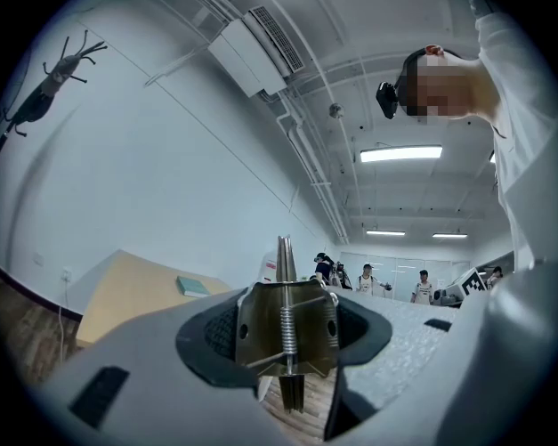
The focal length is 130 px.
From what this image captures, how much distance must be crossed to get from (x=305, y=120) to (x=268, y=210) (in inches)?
59.87

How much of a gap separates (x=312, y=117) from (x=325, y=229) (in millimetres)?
3268

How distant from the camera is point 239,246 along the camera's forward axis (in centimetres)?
164.8

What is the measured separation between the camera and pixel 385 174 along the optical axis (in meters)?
2.714

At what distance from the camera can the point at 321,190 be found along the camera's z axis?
8.653 ft

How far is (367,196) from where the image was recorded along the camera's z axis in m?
3.668

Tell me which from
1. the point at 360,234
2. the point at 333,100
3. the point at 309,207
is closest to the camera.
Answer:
the point at 333,100

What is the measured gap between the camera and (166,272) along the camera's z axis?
2.716 feet

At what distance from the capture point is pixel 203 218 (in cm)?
126.4

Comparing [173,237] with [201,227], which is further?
[201,227]

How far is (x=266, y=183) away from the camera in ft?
6.549

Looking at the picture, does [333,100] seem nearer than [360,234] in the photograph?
Yes

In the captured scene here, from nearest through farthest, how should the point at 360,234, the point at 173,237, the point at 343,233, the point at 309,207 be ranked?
the point at 173,237 → the point at 309,207 → the point at 343,233 → the point at 360,234

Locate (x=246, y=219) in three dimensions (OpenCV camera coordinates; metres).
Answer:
(-0.419, -0.046, 1.731)

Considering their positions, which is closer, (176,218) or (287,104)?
(176,218)

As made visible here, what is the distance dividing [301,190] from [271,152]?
1123 mm

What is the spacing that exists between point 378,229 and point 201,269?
591.8 centimetres

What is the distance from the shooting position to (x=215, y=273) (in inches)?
54.24

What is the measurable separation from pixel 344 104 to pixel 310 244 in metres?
3.053

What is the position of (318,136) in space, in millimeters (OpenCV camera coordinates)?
(668, -1488, 2018)

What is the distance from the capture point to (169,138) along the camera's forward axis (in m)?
0.909

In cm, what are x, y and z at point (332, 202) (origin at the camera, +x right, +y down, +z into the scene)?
(118.6, -45.6, 284.0)

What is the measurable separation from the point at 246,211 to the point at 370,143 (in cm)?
274.7
